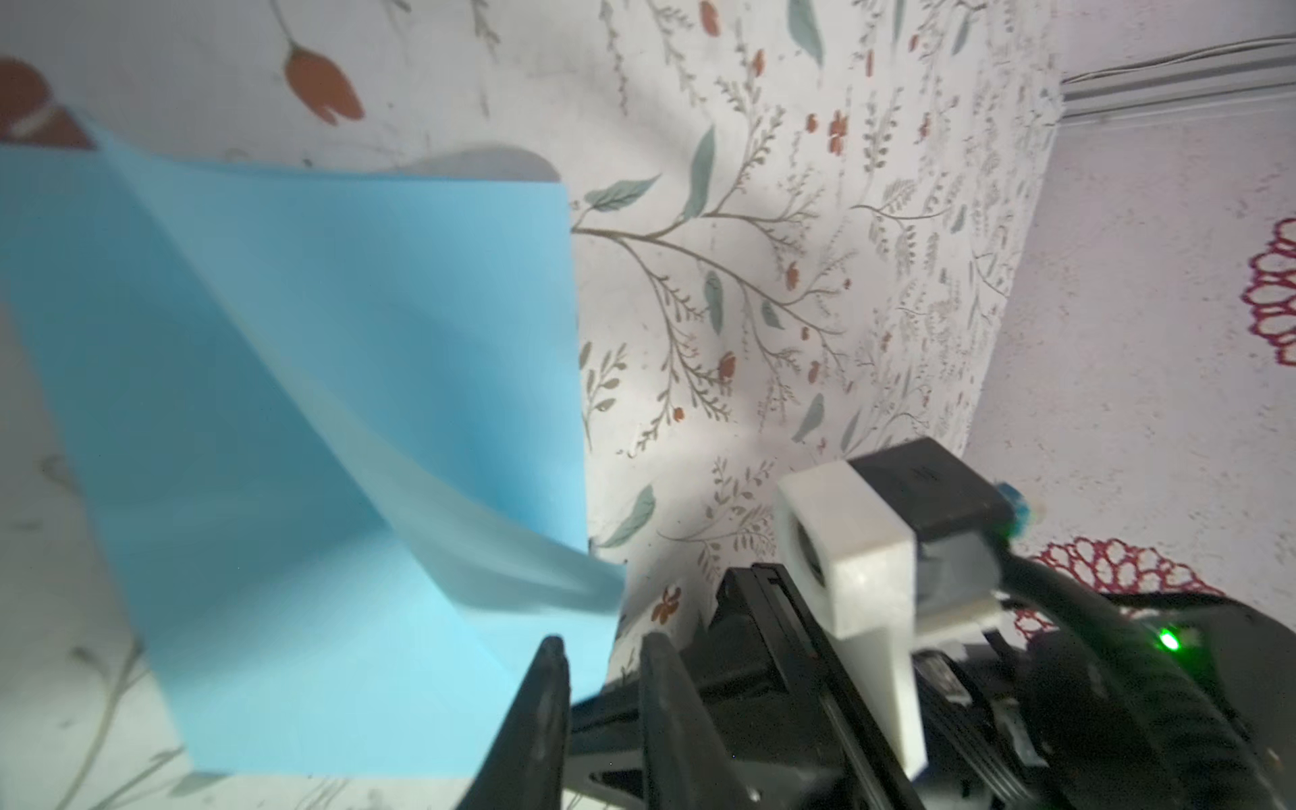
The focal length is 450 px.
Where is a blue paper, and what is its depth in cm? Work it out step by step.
Location: (304, 344)
Edges: (272, 169), (362, 773)
Span in the image = sqrt((362 - 272)^2 + (773 - 169)^2) = 611 px
True span ≈ 12.7 cm
Distance from the camera = focal length * true span / span in the image = 450 * 12.7 / 611 = 9.4 cm
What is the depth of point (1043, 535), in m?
0.54
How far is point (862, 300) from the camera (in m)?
0.25
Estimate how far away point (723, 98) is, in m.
0.14
